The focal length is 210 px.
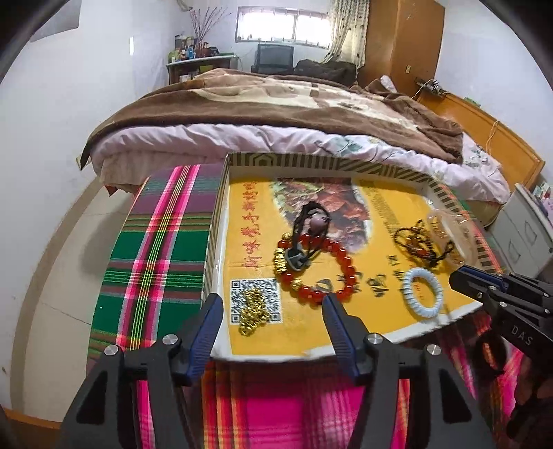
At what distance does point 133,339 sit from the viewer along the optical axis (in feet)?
0.421

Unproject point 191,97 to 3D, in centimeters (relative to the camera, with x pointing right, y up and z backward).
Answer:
(-29.0, 51.0, -58.3)

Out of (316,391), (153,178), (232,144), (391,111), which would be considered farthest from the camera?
(391,111)

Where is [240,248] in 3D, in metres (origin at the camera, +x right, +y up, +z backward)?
(-0.031, -0.006, -0.193)

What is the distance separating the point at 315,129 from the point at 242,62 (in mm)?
2257

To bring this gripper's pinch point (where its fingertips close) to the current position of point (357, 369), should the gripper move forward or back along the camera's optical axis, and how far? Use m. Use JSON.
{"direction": "back", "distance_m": 0.067}

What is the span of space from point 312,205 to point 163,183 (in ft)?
0.649

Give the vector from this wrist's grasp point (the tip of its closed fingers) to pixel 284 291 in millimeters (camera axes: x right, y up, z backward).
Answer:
(8, -5, -37)

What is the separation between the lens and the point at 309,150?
1.660 feet

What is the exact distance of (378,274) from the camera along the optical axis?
0.596ft

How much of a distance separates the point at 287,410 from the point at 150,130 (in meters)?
0.639

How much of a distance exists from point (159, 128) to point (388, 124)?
91.1 cm

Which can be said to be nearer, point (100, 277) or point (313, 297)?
point (313, 297)

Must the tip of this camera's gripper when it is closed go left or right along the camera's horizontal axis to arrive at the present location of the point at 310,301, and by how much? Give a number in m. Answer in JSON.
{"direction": "right", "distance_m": 0.029}

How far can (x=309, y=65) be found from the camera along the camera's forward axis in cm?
167.9

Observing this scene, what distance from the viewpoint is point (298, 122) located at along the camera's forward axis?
0.548m

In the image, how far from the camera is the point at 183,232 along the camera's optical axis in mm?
203

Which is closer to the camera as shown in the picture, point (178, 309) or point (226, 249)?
point (178, 309)

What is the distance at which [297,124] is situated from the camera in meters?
0.546

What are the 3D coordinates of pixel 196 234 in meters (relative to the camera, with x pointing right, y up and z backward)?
(-0.077, 0.007, -0.203)

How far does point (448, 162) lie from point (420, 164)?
0.310m

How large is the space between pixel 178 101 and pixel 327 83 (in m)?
1.497

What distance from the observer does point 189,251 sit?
0.189 metres

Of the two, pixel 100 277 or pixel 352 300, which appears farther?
pixel 100 277

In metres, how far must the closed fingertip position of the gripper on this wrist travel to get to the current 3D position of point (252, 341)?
0.041

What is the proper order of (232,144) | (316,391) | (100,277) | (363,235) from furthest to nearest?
(100,277) > (232,144) > (363,235) > (316,391)

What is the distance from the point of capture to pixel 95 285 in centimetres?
64.9
